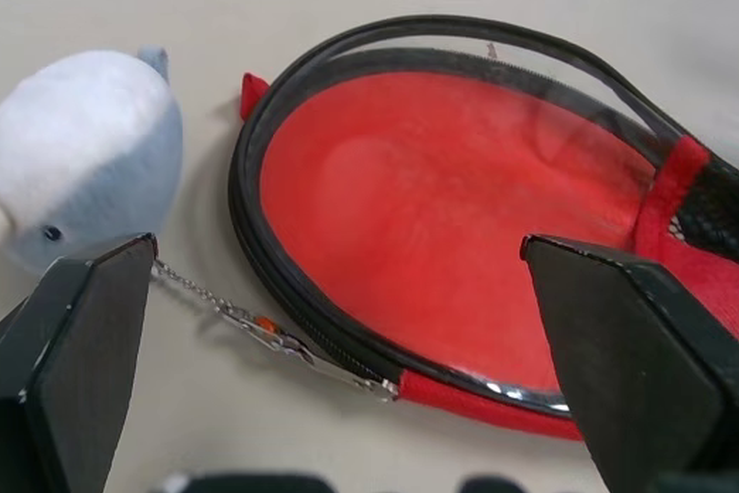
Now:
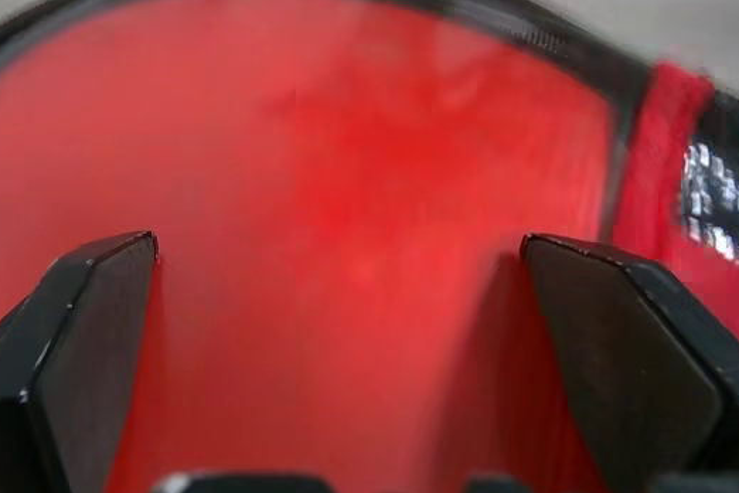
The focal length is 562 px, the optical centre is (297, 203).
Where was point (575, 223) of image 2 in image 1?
[623, 232]
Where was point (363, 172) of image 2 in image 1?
[504, 192]
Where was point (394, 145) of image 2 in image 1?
[522, 179]
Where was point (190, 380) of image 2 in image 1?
[418, 282]
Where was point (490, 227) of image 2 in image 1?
[575, 229]
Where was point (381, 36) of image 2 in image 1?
[516, 115]
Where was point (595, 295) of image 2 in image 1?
on the gripper
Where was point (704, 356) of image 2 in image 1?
on the gripper
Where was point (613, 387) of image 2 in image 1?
on the gripper
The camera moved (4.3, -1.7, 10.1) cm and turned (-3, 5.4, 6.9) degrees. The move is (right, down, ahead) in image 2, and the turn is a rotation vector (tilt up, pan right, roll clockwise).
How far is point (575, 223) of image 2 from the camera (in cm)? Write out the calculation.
In image 1: (623, 232)
Lens distortion: small
With the camera's turn undone = (623, 232) rotated by (3, -5.4, -6.9) degrees = (555, 168)
Shift in y = 168 - 223 = -55 px
Pixels from centre = 168 - 203 = -35 px
Depth = (focal length × move down - pixels from centre × move ahead) / shift = (562 × (-1.7) - (-35) × 10.1) / (-55) = (-955.4 - (-353.5)) / (-55) = -601.9 / (-55) = 10.9 cm
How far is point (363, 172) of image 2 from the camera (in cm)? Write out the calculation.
In image 1: (504, 192)
Lens distortion: small
With the camera's turn undone = (504, 192) rotated by (3, -5.4, -6.9) degrees = (442, 142)
Shift in x = 442 - 363 = 79 px
Pixels from centre = 442 - 297 = 145 px
Depth = (focal length × move right - pixels from centre × move ahead) / shift = (562 × 4.3 - 145 × 10.1) / 79 = (2416.6 - 1464.5) / 79 = 952.1 / 79 = 12.1 cm
